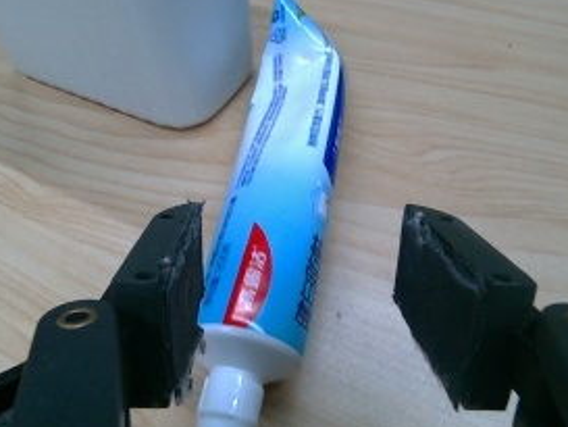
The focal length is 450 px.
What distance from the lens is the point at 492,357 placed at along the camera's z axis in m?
0.076

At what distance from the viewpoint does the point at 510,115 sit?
8.85 inches

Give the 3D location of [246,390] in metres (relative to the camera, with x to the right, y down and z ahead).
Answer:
(-0.011, 0.051, 0.128)

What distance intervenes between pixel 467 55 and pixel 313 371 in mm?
196

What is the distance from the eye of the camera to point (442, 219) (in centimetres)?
9.6

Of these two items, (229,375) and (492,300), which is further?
(229,375)

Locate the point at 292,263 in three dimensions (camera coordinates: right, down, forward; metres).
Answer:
(0.002, 0.015, 0.140)

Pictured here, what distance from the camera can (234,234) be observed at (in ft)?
0.485

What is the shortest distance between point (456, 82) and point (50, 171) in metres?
0.210

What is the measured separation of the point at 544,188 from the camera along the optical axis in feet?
0.649

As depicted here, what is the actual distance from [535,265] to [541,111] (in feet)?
0.297

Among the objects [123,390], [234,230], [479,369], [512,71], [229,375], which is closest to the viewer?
[123,390]

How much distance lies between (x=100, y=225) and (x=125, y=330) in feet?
0.434

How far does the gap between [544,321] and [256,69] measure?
0.216m

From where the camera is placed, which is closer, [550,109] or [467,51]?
[550,109]

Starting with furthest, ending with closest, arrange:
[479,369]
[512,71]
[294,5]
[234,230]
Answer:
[512,71], [294,5], [234,230], [479,369]

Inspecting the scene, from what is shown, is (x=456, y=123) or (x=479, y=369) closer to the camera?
(x=479, y=369)

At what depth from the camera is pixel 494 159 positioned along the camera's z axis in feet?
0.685

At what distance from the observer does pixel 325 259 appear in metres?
0.180

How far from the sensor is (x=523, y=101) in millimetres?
231

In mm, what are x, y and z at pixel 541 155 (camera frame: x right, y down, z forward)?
(116, -26, 209)

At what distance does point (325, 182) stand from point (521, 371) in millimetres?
100

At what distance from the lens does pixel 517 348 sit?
74 mm
